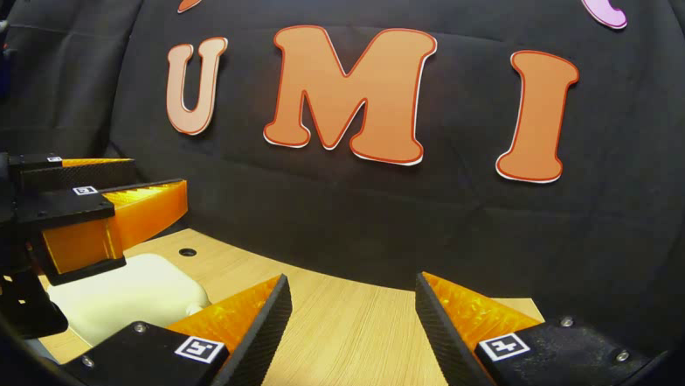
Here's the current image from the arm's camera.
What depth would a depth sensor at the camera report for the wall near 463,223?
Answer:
54.6 cm
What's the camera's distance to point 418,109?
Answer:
48.7 cm
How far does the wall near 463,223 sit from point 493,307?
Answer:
47.9 cm
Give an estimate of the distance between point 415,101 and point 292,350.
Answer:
57.2 cm
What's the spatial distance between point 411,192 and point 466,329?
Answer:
47.5 cm
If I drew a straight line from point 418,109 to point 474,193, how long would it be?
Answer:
21.6 cm
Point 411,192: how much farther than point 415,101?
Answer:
7.3 cm
